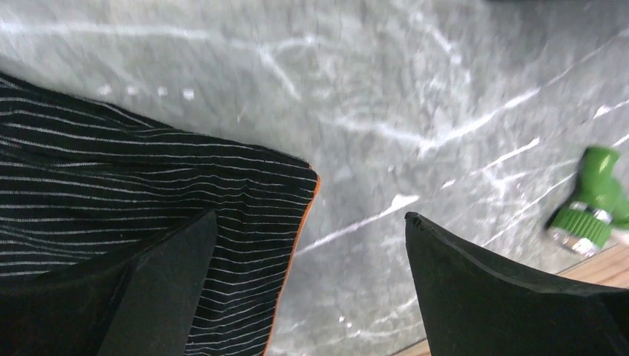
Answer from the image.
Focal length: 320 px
> How far apart sideways are the gripper tips and the striped cloth @ (110, 176), and in what direction? (Unit: centimetres) Roughly is fine.
Roughly 8 centimetres left.
